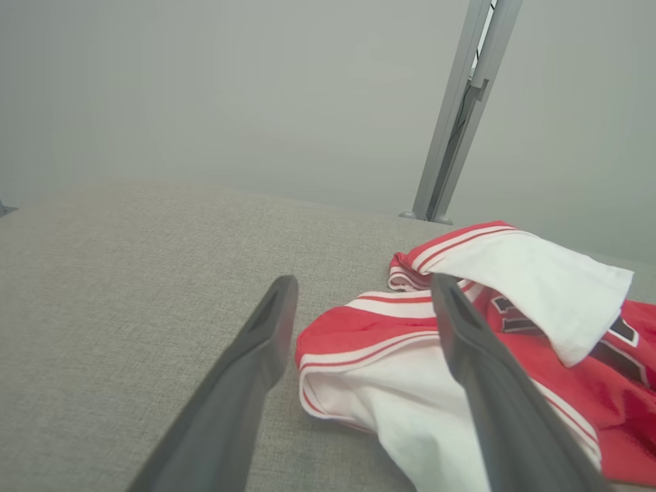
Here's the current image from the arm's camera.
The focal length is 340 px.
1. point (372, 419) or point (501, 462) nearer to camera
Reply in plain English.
The nearer to the camera, of point (372, 419) and point (501, 462), is point (501, 462).
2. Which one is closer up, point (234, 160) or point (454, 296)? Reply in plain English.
Of point (234, 160) and point (454, 296), the lower depth value goes to point (454, 296).
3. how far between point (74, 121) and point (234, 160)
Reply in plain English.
A straight line from point (74, 121) to point (234, 160) would be 31.1 cm long.
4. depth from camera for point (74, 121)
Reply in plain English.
Point (74, 121) has a depth from the camera of 69.2 cm.
